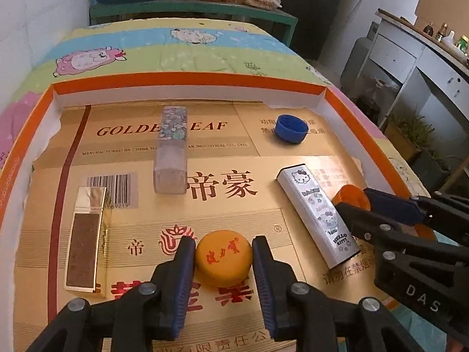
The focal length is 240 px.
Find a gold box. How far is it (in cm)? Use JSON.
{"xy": [86, 254], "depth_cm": 9.8}
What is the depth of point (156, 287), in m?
0.08
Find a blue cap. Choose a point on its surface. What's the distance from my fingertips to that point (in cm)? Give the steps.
Where the fingertips would meet: pixel (223, 243), depth ≈ 13.1 cm
Blue cap: pixel (290, 128), depth ≈ 21.5 cm
Ahead = object depth - fingertip depth = 21.5 - 13.1 = 8.4 cm
Right of the fingertips ≈ 6.3 cm
Down from the fingertips ≈ -8.4 cm
Total distance = √(ahead² + right² + down²) = √(8.4² + 6.3² + (-8.4)²) = 13.4 cm
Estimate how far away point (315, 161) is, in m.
0.20
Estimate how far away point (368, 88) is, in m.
1.21
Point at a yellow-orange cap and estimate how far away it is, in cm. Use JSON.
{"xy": [224, 254], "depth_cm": 11.6}
